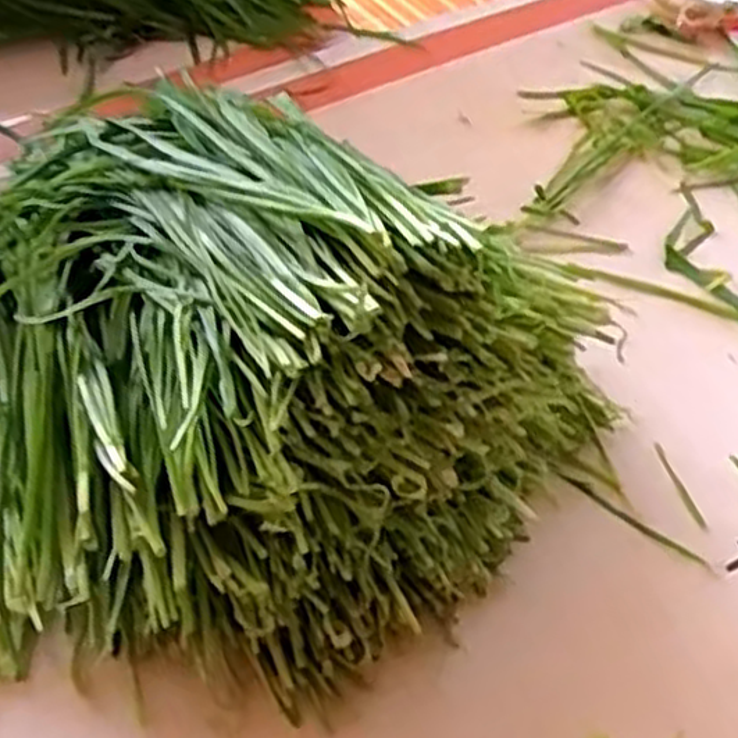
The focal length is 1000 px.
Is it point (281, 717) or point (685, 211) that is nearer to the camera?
point (281, 717)

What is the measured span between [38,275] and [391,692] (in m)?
0.233

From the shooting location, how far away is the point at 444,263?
1.146 feet

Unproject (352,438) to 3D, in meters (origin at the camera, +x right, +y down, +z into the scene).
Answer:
(-0.006, 0.025, 0.365)

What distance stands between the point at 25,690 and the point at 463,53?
19.83 inches

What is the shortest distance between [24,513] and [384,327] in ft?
0.568

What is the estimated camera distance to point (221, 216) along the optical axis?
1.302 feet

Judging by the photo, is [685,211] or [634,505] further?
[685,211]

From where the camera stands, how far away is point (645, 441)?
466mm

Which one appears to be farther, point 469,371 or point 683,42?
point 683,42

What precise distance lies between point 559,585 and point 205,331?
18.2cm

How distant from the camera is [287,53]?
679 mm

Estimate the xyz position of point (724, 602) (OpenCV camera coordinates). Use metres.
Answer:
(0.152, 0.099, 0.416)

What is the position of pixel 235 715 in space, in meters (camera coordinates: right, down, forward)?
(-0.049, 0.130, 0.379)

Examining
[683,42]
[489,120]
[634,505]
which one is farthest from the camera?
[683,42]

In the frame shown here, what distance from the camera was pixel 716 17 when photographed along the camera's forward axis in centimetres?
72.3

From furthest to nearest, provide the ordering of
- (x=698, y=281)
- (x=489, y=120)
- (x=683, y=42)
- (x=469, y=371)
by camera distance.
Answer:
(x=683, y=42) > (x=489, y=120) > (x=698, y=281) > (x=469, y=371)

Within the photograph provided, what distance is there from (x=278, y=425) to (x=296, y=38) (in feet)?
1.415

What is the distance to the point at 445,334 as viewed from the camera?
365 millimetres

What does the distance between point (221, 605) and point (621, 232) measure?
0.320 meters

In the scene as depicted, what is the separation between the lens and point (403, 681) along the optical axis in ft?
1.280

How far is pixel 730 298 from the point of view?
537mm

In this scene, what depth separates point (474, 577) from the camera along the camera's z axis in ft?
1.296
